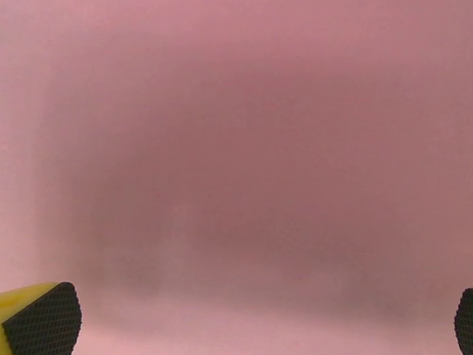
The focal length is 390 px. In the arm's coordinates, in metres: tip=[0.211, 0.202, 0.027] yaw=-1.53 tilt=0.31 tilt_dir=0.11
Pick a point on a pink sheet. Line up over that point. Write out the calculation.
Pink sheet: at (275, 136)
Going straight down, the gripper lands at: (269, 273)
Gap right in the image ≈ 0.002 m
Gap up in the image ≈ 0.038 m
Image right, in the arm's axes = (cos(yaw), sin(yaw)) = (cos(-1.53), sin(-1.53)) = (0.041, -0.999)
Image up, in the arm's axes = (-sin(yaw), cos(yaw)) = (0.999, 0.041)
Move = gap right × image right + gap up × image up = 0.002 × (0.041, -0.999) + 0.038 × (0.999, 0.041) = (0.038, 0.000) m
Target = tip + move = (0.211, 0.202) + (0.038, 0.000) = (0.249, 0.202) m
Length of the move = √(0.038² + 0.000²) = 0.038 m
Already lined up (within 0.02 m)? 0.038 ≥ 0.02, so no
